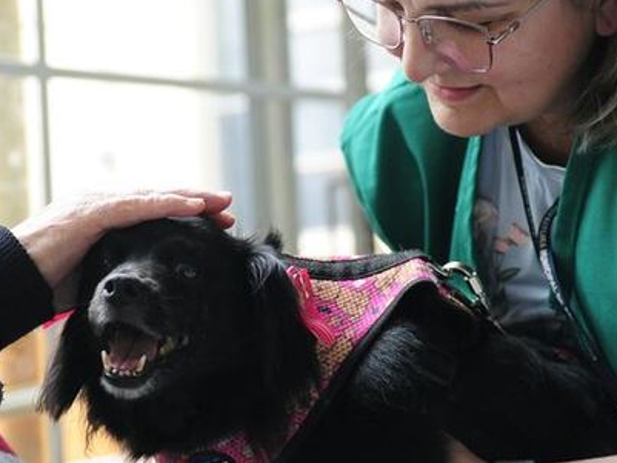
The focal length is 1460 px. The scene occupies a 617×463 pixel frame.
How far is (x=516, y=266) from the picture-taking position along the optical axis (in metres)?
1.46

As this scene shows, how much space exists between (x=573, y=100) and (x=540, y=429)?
292mm

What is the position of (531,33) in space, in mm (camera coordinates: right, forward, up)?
(183, 1215, 163)

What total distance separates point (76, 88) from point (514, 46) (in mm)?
1574

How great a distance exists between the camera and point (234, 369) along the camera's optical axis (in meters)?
1.33

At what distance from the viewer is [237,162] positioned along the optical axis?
298 cm

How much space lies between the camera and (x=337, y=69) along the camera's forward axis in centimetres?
318

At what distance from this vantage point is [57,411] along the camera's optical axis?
55.8 inches

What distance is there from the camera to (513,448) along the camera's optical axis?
1.32 m

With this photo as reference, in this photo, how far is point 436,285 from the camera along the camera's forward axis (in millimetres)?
1285

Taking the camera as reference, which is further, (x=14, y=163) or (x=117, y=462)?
(x=14, y=163)

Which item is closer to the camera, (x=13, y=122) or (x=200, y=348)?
(x=200, y=348)

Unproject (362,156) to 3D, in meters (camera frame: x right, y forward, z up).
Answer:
(0.06, 1.53, 0.08)

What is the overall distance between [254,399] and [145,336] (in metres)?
0.12

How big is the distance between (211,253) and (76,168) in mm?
1377

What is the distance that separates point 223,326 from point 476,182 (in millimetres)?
302

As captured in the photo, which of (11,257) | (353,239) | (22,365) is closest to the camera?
(11,257)

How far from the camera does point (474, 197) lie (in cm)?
145

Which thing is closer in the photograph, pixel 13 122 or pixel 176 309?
pixel 176 309

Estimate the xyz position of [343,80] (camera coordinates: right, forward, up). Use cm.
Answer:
(7, 301, 31)

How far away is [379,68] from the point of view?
10.9ft

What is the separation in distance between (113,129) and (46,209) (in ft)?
4.93

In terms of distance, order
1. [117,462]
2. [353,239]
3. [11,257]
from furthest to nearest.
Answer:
[353,239] → [117,462] → [11,257]
